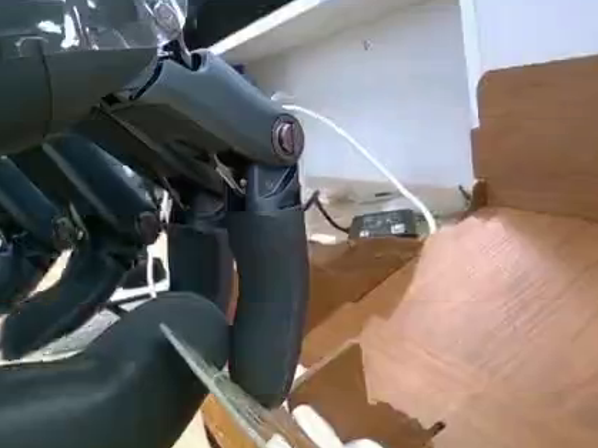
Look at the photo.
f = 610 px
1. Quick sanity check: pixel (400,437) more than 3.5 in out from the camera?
Yes.
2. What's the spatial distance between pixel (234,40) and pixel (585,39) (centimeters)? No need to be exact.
56 cm.
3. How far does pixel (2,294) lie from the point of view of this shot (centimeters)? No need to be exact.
17 cm.
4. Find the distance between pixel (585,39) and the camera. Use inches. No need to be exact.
19 in.
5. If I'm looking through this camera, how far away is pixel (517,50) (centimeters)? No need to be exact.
47 cm.
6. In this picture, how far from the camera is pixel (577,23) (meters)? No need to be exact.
0.49 m.
